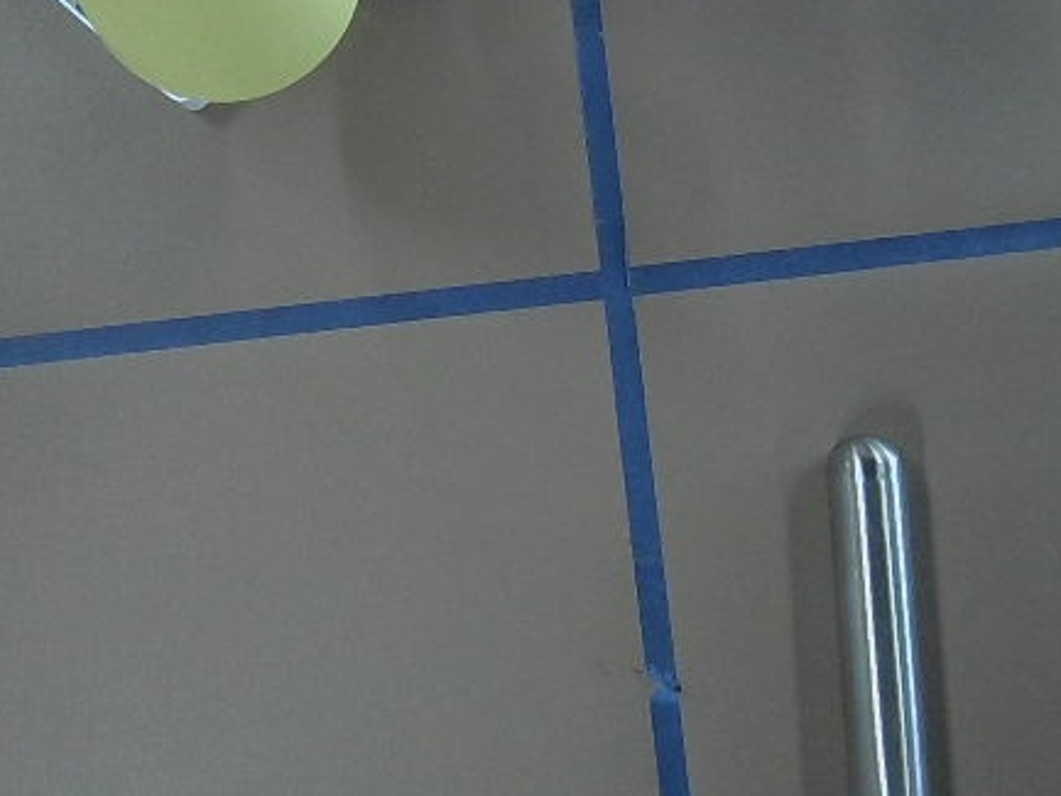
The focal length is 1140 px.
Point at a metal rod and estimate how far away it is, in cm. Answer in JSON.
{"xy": [873, 547], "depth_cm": 36.4}
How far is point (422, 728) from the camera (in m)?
0.381
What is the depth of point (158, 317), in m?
0.385
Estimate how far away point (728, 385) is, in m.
0.379
